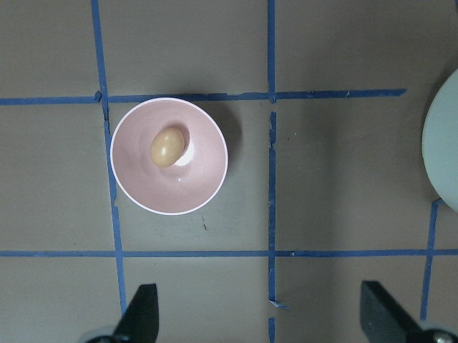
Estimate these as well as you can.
Work out how much the end effector should move sideways and vertically to point at the pink bowl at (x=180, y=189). Round it. Write numbers in words.
Answer: Left: eight centimetres; up: zero centimetres
What's the approach distance from the fingertips to the pink bowl? Round it. Write numbers in words.
Answer: Thirty-one centimetres
what sideways move puts the gripper in line with the egg? Round it. Write numbers in words.
Answer: Left: ten centimetres
Distance the end effector must still advance to draw even with the egg? Round it. Write numbers in words.
Answer: Thirty centimetres
